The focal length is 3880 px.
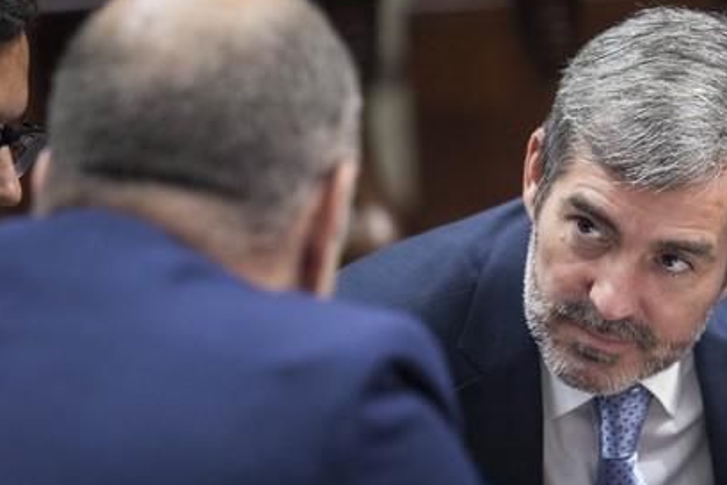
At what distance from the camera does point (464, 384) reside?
4906 mm

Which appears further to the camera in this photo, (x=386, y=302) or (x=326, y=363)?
(x=386, y=302)

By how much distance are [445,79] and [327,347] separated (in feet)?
24.7

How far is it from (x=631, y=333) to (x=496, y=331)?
346 millimetres

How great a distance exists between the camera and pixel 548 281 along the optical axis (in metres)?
4.63

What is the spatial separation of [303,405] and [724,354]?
245 cm

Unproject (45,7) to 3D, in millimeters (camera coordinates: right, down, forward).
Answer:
(-588, -433, 7188)

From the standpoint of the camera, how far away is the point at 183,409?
2.65m

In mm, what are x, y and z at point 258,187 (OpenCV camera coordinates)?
(-77, -41, 2858)

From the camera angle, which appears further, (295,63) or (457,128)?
(457,128)

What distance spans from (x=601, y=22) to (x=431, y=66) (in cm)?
66

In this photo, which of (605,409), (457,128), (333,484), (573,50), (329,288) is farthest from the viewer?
(457,128)

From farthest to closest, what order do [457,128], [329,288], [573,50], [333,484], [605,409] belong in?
[457,128] → [573,50] → [605,409] → [329,288] → [333,484]

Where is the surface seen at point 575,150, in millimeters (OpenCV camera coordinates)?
(252, -110, 4619)

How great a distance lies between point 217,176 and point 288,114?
0.24ft

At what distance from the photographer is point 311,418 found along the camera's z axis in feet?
8.63

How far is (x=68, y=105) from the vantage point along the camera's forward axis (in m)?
2.88

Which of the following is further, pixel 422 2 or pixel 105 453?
pixel 422 2

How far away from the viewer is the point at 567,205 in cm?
459

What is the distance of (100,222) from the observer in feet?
9.35

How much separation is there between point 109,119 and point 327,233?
275 mm

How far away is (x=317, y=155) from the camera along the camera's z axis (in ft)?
9.54

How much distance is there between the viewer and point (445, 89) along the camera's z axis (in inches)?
401
